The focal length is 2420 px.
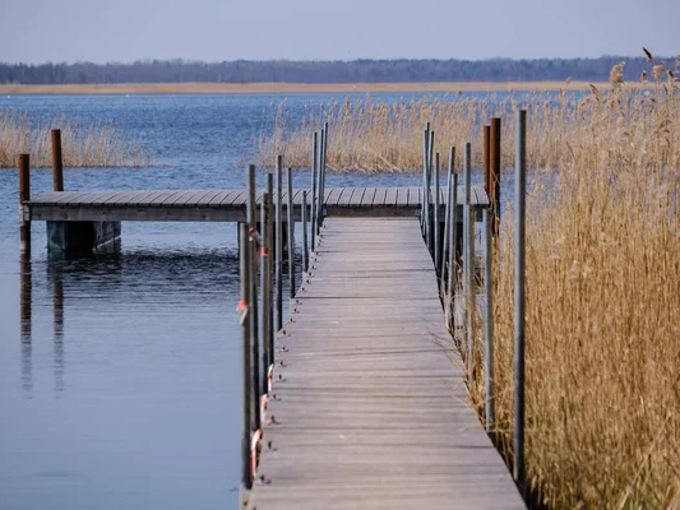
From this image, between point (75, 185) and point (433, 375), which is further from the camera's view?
point (75, 185)

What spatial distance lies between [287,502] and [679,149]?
4.60 m

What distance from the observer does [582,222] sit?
39.1 feet

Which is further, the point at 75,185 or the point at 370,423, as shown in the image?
the point at 75,185

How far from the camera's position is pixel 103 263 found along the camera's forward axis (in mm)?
28377

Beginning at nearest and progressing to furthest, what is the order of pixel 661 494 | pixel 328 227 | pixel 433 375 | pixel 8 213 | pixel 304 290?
pixel 661 494, pixel 433 375, pixel 304 290, pixel 328 227, pixel 8 213

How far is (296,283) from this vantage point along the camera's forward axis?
82.3 feet

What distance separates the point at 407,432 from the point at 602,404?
2.78 ft

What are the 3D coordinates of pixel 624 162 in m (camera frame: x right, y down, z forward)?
(1.48, -0.48, 12.57)

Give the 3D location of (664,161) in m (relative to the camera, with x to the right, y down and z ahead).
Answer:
(1.79, -0.52, 13.36)

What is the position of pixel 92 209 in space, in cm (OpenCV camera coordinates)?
(-281, -51, 2750)

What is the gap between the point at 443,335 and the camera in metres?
14.0

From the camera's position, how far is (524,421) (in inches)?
410

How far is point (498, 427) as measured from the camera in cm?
1118

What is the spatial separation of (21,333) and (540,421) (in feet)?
33.4

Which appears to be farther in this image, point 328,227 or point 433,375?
point 328,227

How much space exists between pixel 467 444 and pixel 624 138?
115 inches

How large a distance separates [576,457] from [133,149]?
46034 millimetres

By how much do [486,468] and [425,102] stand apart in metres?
31.8

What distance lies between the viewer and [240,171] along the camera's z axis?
5655 centimetres

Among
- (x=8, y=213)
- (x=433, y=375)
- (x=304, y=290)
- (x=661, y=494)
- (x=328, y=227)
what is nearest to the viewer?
(x=661, y=494)

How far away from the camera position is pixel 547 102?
1092 inches

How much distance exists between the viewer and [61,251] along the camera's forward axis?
95.7 ft
